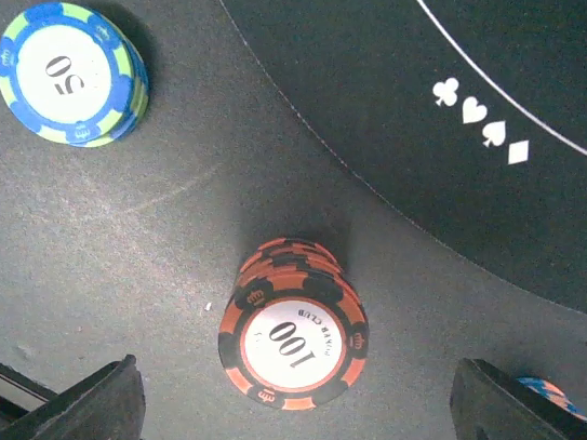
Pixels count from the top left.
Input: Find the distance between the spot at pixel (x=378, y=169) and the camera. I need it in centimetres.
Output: 14.4
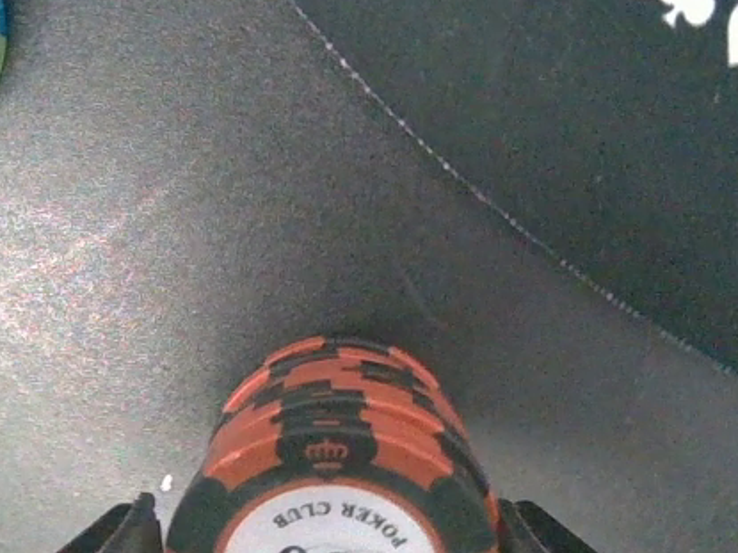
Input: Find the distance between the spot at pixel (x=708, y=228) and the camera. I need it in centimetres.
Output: 11.0
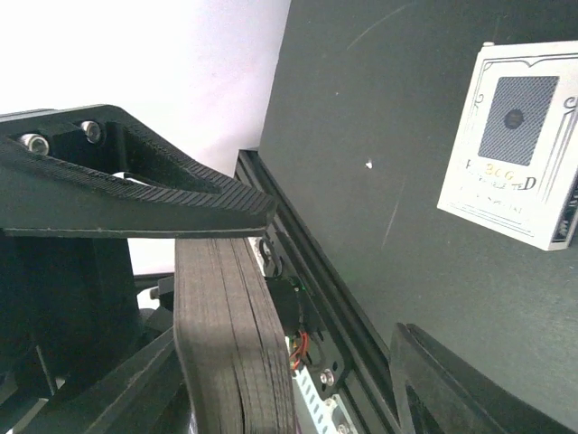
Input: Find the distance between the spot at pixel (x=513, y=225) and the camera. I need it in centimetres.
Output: 17.2
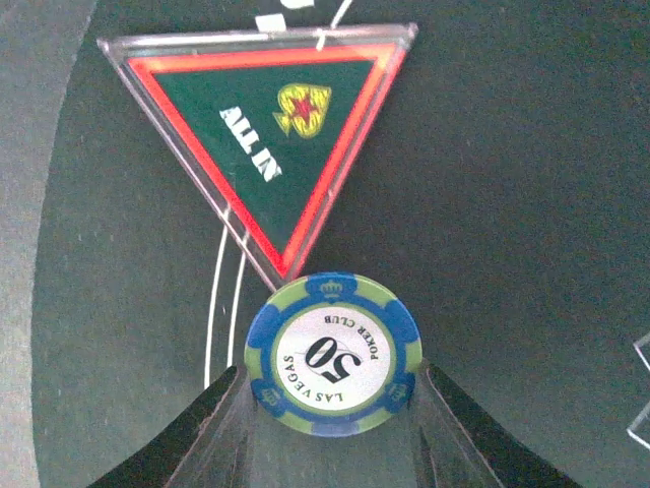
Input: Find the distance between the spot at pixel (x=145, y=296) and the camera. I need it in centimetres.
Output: 10.0
